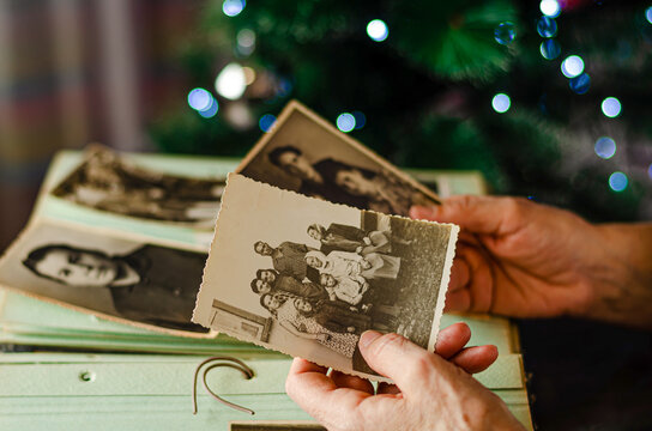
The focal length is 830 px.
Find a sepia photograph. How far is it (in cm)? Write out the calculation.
Location: (320, 274)
Edges: (207, 262), (445, 286)
Size in the image = √((445 − 207)² + (286 − 262)²) = 239 px
True size ≈ 12.5 cm
Depth = focal length × true size ÷ size in the image = 830 × 12.5 ÷ 239 = 43.4 cm
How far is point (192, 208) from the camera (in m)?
0.567
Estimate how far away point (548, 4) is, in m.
0.600
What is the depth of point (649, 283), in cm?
56.0
